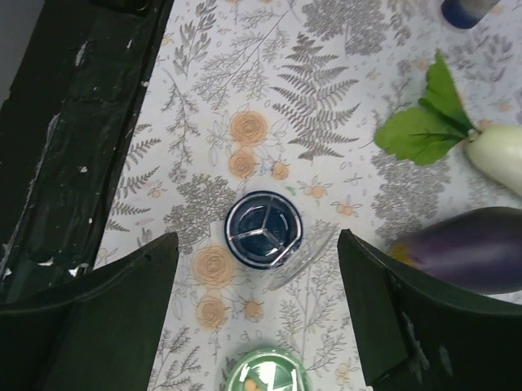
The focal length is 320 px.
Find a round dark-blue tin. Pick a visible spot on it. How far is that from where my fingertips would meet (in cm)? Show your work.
Where the fingertips would meet: pixel (258, 240), depth ~ 14.9 cm
Round dark-blue tin: pixel (263, 224), depth ~ 31.1 cm
Forward = object depth - fingertip depth = 31.1 - 14.9 = 16.2 cm
Right of the fingertips ~ 0.4 cm
Down from the fingertips ~ 0.5 cm
Straight-line distance = sqrt(forward**2 + right**2 + down**2) = sqrt(16.2**2 + 0.4**2 + 0.5**2) = 16.2 cm
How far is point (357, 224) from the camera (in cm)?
32.7
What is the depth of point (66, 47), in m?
0.339
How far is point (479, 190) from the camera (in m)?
0.348
